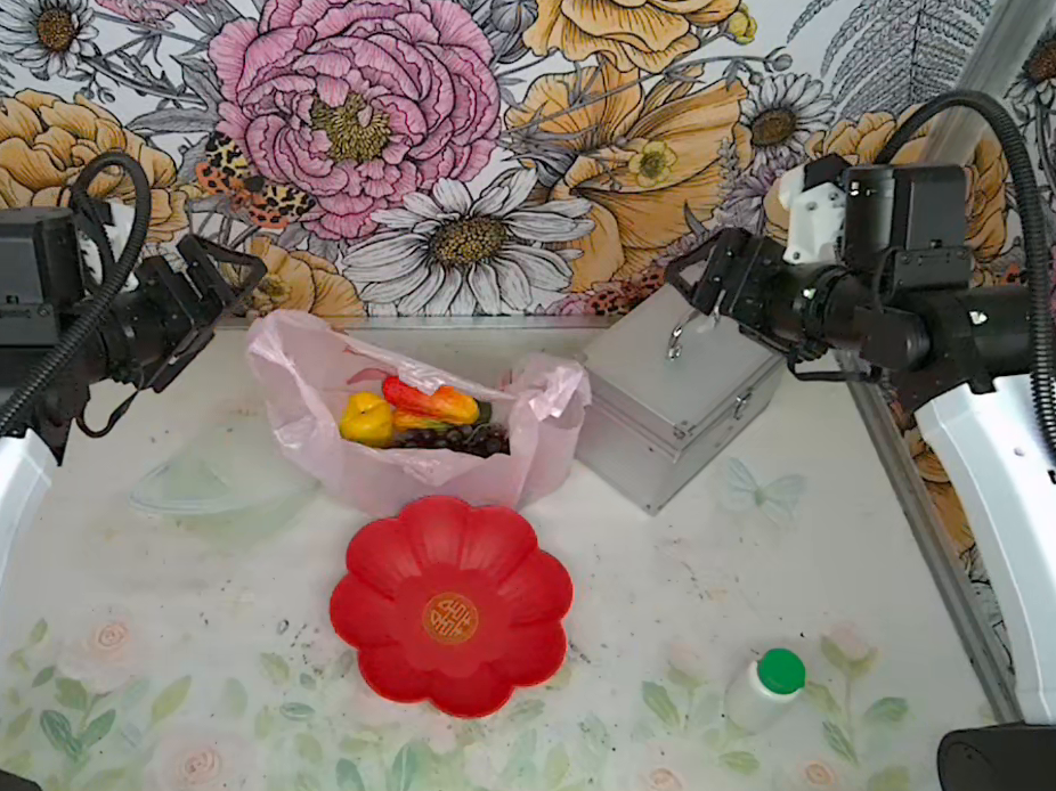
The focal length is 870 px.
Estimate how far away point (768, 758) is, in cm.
85.7
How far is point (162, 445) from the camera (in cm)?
111.5
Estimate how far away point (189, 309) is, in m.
0.64
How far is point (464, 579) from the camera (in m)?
0.99
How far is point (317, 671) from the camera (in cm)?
91.2
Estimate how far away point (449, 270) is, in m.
1.23
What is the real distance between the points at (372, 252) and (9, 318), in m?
0.69
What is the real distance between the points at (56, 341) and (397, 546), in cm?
51.6
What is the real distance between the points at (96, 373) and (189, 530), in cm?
44.8
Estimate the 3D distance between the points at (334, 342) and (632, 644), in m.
0.46
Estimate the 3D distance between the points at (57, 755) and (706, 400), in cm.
76.3
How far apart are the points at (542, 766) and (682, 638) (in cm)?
21.3
